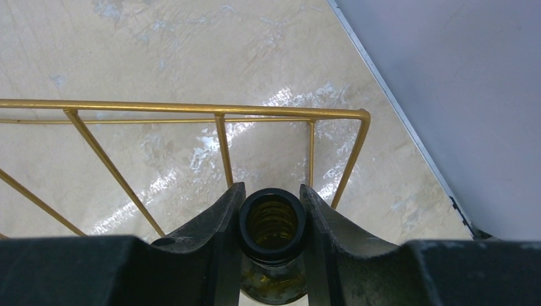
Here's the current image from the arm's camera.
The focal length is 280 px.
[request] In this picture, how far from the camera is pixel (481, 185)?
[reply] 33.3 centimeters
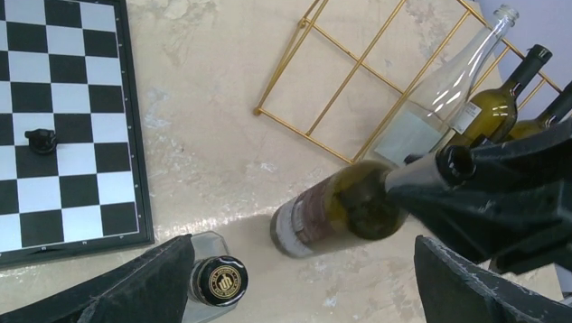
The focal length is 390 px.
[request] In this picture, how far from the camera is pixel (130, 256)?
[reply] 45.7 centimeters
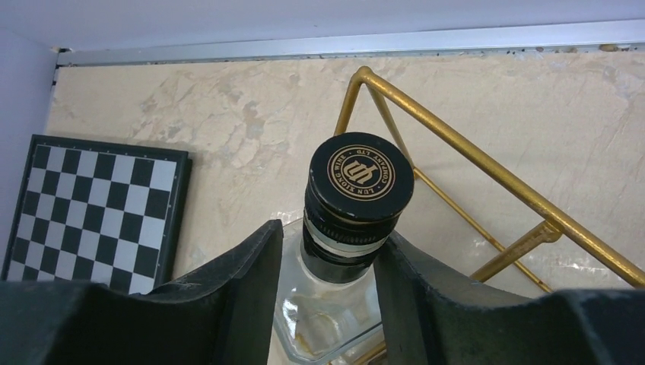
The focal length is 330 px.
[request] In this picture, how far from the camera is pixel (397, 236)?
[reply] 12.0 centimeters
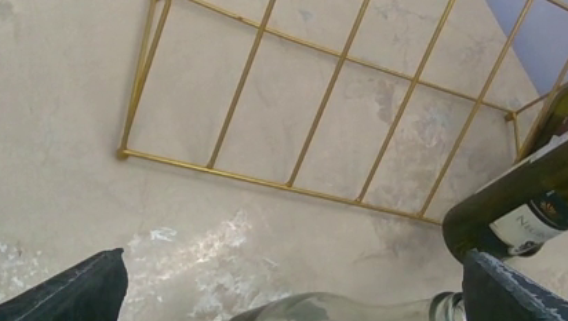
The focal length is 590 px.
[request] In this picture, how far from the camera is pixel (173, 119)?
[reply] 59.5 centimeters
